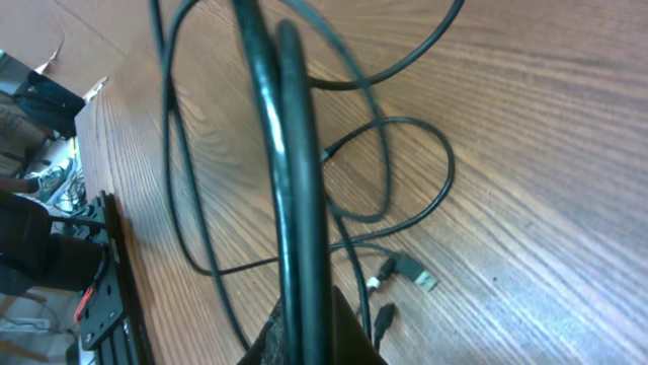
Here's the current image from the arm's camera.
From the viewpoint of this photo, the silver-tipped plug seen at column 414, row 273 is 256 mm away.
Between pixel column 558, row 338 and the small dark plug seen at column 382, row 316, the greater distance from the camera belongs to the small dark plug seen at column 382, row 316.
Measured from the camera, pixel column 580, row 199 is 226 mm away.
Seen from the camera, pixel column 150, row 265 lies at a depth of 420 mm.
